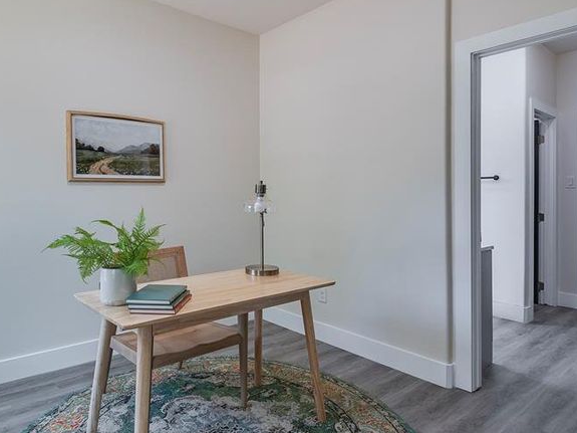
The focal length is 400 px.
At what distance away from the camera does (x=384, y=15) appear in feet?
9.63

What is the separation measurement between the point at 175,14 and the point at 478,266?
2.96 meters

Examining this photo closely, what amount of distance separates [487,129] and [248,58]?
257 cm

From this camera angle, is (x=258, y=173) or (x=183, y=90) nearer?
(x=183, y=90)

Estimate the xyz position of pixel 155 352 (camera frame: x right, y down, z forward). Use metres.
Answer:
(-0.65, 0.65, 1.87)

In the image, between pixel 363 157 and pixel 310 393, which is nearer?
pixel 310 393

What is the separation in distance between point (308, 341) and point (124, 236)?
3.57ft

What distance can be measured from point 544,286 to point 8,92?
545 cm

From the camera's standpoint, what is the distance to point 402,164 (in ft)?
9.59

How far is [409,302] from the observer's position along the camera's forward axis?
2943 millimetres

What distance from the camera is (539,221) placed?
4.84m

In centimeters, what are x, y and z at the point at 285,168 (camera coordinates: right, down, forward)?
(-5, -46, 376)

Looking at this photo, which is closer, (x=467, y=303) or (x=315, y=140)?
(x=467, y=303)

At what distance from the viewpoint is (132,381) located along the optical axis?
2.55 m

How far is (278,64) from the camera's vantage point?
3767mm

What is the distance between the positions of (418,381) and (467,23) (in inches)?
90.7

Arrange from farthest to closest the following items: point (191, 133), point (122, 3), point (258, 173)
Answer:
point (258, 173) → point (191, 133) → point (122, 3)

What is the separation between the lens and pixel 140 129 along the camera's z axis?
299 cm

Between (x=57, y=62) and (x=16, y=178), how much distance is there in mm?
855

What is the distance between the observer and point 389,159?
9.79ft

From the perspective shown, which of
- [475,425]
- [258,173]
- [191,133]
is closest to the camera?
[475,425]

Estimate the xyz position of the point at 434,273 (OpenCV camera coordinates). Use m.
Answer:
(0.93, 0.37, 2.81)

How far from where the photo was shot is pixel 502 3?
250 cm
